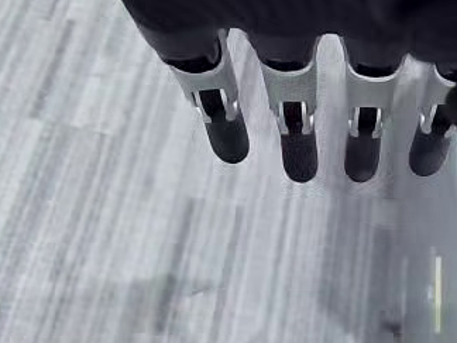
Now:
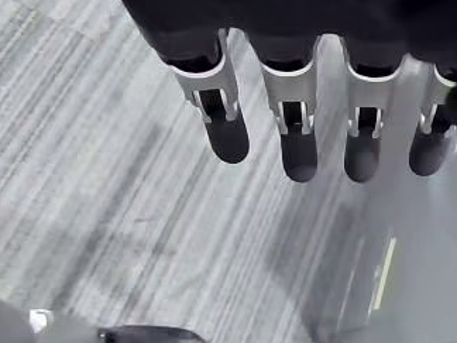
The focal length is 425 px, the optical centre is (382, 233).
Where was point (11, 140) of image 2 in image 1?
[68, 249]
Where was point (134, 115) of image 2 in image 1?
[168, 196]
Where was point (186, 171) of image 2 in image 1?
[226, 235]
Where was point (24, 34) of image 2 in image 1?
[55, 148]
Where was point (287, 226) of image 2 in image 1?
[330, 265]
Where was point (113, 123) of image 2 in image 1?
[151, 209]
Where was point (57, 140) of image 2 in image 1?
[106, 238]
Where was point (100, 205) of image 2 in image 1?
[158, 288]
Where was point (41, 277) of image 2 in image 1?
out of view
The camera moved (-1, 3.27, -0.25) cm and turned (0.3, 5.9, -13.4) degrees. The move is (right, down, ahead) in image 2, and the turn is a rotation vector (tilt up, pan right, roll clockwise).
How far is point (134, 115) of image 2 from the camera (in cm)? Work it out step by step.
Same point in image 1: (168, 196)
Lens distortion: small
Corrected for the turn = (168, 196) rotated by (-0.3, -5.9, 13.4) degrees = (126, 139)
Shift in y = 139 - 115 = 24 px
Pixels from centre = 139 - 233 = -94 px
Depth = (focal length * move down - pixels from centre * move ahead) / shift = (425 * 3.27 - (-94) * (-0.25)) / 24 = (1389.75 - 23.5) / 24 = 1366.25 / 24 = 56.9 cm
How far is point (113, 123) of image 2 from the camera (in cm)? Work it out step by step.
Same point in image 1: (151, 209)
Lens distortion: small
Corrected for the turn = (151, 209) rotated by (-0.3, -5.9, 13.4) degrees = (104, 148)
Shift in y = 148 - 123 = 25 px
Pixels from centre = 148 - 233 = -85 px
Depth = (focal length * move down - pixels from centre * move ahead) / shift = (425 * 3.27 - (-85) * (-0.25)) / 25 = (1389.75 - 21.25) / 25 = 1368.5 / 25 = 54.7 cm
